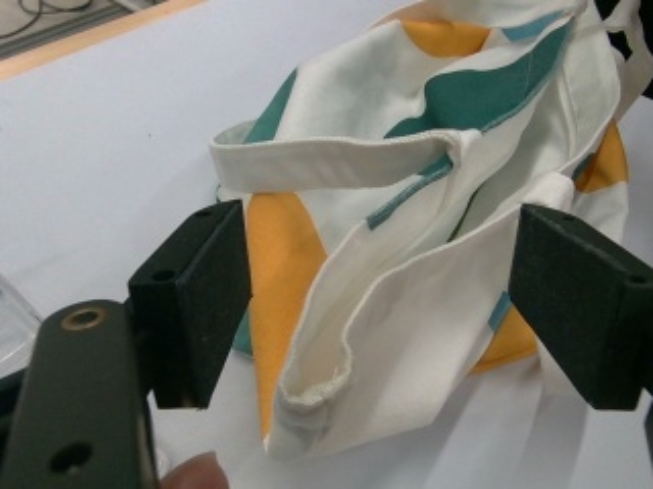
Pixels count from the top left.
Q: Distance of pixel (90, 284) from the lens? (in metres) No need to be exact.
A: 0.25 metres
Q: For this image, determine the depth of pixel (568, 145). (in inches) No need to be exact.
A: 9 inches
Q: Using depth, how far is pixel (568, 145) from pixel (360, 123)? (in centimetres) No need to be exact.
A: 12 centimetres
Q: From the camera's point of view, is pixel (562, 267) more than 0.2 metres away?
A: no
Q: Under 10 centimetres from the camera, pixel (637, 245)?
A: no
